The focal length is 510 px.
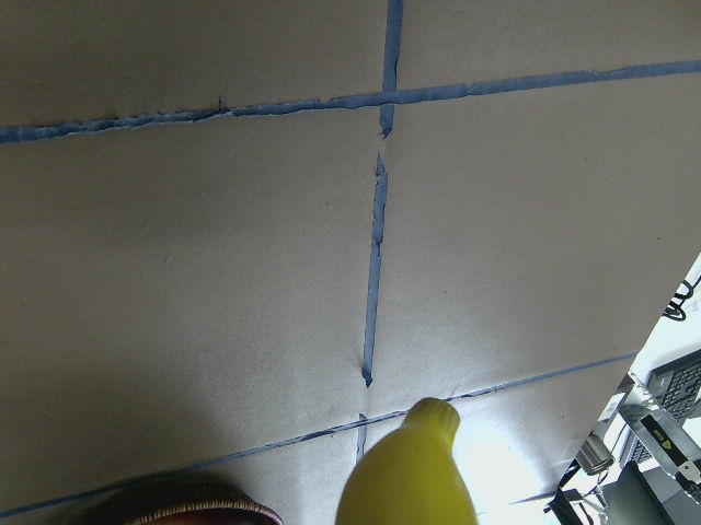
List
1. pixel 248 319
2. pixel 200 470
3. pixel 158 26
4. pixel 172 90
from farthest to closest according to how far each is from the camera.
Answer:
1. pixel 200 470
2. pixel 248 319
3. pixel 172 90
4. pixel 158 26

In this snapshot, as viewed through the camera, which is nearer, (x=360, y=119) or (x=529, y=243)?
(x=360, y=119)

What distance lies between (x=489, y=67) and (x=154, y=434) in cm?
44.0

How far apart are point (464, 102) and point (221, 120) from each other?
6.70 inches

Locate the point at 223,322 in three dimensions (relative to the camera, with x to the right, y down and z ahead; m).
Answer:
(-0.107, 0.048, 0.429)

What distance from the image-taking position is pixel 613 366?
2.320 ft

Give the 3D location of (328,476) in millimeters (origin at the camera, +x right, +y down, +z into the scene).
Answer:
(-30, 272, 657)

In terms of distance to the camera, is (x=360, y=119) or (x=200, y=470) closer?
(x=360, y=119)

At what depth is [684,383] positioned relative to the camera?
1046mm

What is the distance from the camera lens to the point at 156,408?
0.472m

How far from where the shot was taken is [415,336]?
1.715ft

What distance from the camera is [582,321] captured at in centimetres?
60.3

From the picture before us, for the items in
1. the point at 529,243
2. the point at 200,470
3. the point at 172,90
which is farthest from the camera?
the point at 200,470

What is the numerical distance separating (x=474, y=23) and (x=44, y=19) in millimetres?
248

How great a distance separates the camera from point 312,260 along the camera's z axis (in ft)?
1.363

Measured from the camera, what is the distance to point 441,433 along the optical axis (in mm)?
261

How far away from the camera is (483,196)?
427 millimetres

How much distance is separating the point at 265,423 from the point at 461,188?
31.9 cm

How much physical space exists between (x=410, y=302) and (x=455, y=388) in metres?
0.184

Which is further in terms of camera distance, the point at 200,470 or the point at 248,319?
the point at 200,470

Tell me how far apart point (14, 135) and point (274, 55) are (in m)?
0.154

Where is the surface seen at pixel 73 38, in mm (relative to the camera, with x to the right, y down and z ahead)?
(-146, -119, 266)

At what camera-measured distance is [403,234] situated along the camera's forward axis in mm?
427
